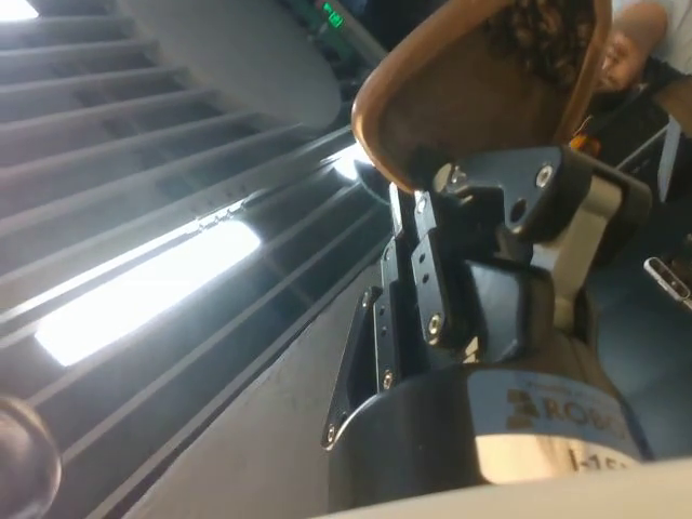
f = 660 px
**Question:** What is the distance between the camera and the spot at (198,254) in m? Tell me briefly.
**Answer:** About 2.48 m.

**Question:** Need to know if the spot at (349,39) is further from the camera than the spot at (650,376). Return a boolean.
**Answer:** true

**Question:** Does the camera see the spot at (274,327) from a shorter distance than the spot at (195,463)? Return a boolean.
**Answer:** false

**Question:** Give me the depth of the spot at (292,467). Give it in m. Answer in a sentence.
**Answer:** It's roughly 2.21 m from the lens.

**Question:** depth of the spot at (338,344)
Give it in m. Tell me briefly.
**Answer:** Estimated at 2.78 m.

